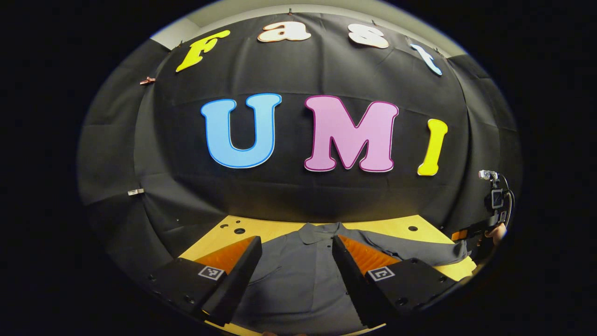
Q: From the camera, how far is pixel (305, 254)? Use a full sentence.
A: The estimated depth of pixel (305, 254) from the camera is 0.436 m.
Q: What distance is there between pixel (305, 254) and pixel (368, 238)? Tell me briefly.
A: From pixel (305, 254) to pixel (368, 238) it is 0.280 m.
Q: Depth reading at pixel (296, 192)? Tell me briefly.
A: The scene depth at pixel (296, 192) is 0.605 m.
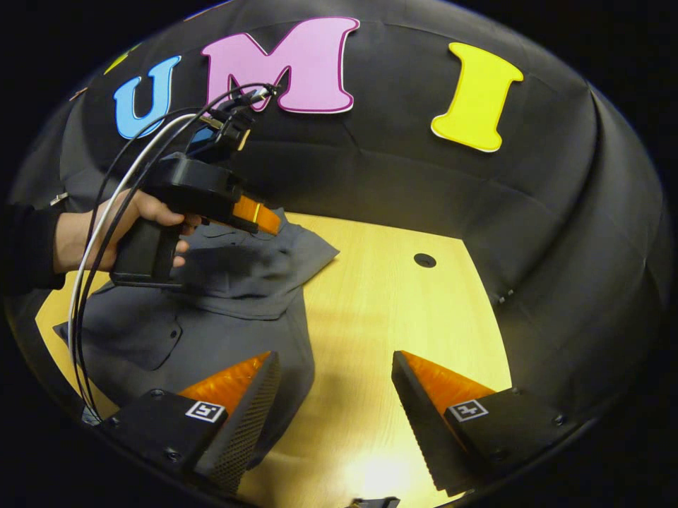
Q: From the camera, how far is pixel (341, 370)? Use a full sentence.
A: The estimated depth of pixel (341, 370) from the camera is 0.279 m.
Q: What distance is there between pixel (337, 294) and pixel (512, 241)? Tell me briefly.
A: From pixel (337, 294) to pixel (512, 241) it is 0.555 m.
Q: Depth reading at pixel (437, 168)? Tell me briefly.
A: The scene depth at pixel (437, 168) is 0.441 m.
